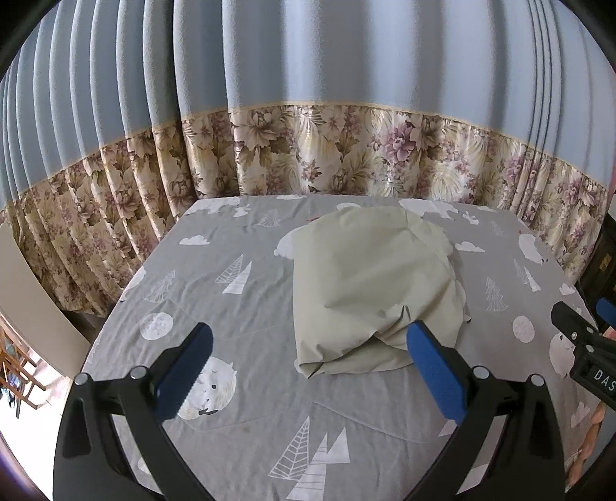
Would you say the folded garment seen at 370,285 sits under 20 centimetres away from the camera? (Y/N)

N.

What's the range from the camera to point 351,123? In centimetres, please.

About 59.0 centimetres.

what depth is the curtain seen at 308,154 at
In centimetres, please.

About 57.0 centimetres.

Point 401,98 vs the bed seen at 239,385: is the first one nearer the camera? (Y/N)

N.

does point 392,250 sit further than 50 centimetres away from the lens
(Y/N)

N.

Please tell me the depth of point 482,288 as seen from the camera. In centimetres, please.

About 33.9 centimetres.

